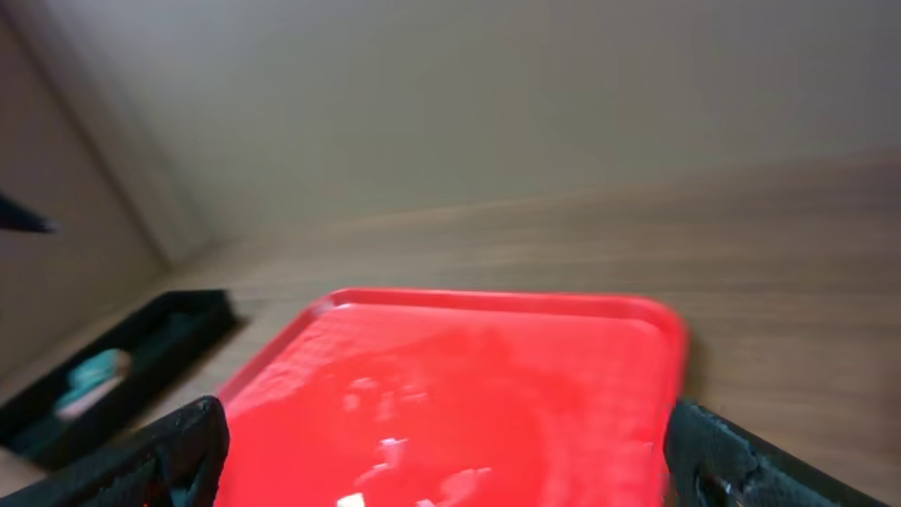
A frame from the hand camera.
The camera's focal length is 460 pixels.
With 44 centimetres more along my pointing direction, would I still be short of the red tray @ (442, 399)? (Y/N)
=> N
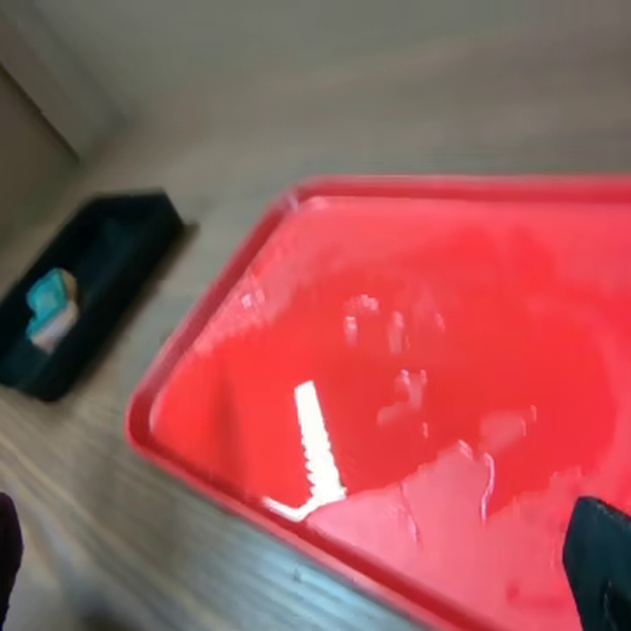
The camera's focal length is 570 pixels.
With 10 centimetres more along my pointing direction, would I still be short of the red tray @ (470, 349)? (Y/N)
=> Y
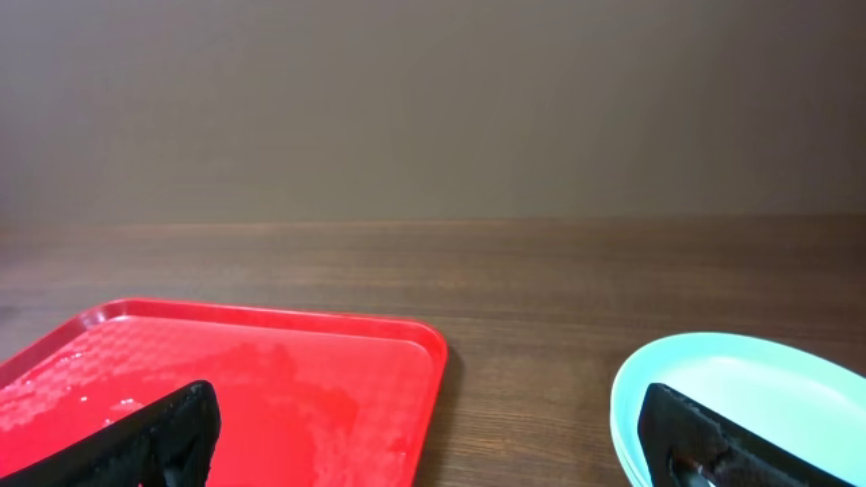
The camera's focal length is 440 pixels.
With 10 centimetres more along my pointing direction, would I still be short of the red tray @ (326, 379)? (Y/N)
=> Y
